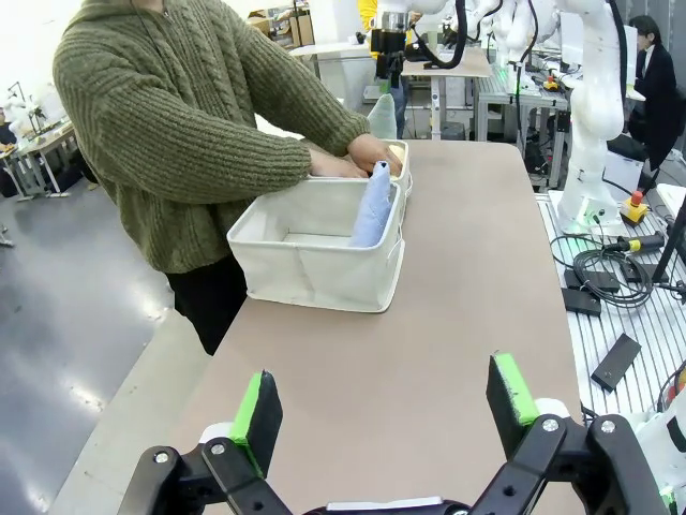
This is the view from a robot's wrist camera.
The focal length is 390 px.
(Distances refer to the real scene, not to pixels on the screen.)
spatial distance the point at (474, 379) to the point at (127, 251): 2.79 meters
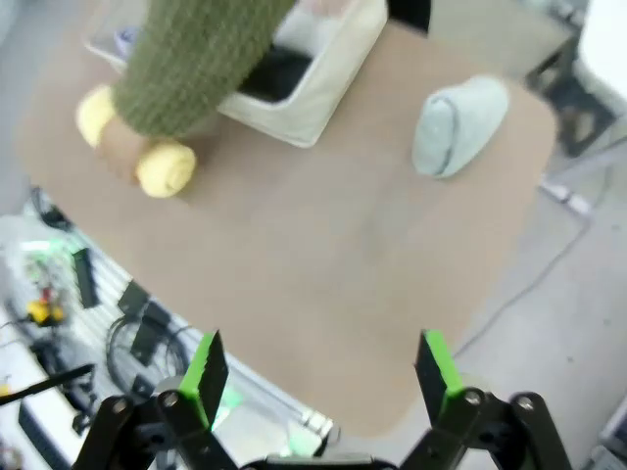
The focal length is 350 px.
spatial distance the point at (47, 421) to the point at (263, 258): 0.90 meters
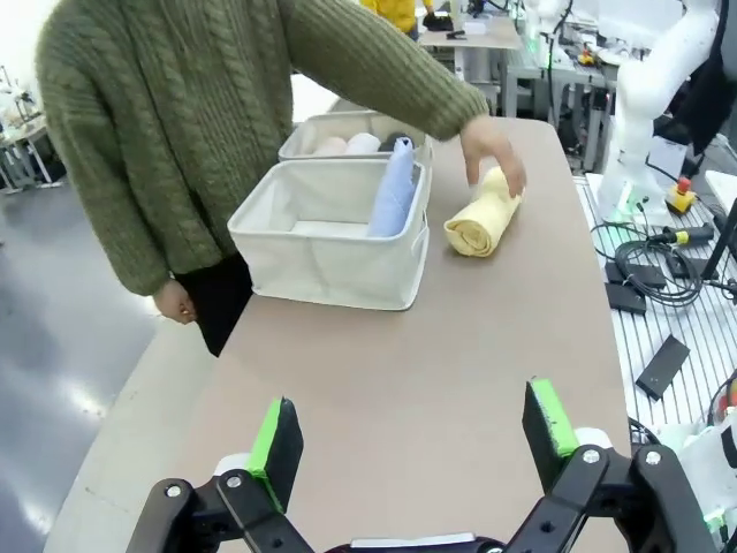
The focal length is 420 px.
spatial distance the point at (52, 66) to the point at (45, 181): 4.74 meters
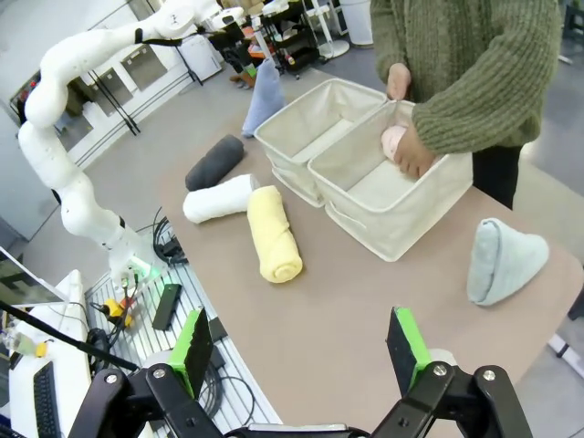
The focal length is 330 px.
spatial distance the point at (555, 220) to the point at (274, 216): 1.59 meters
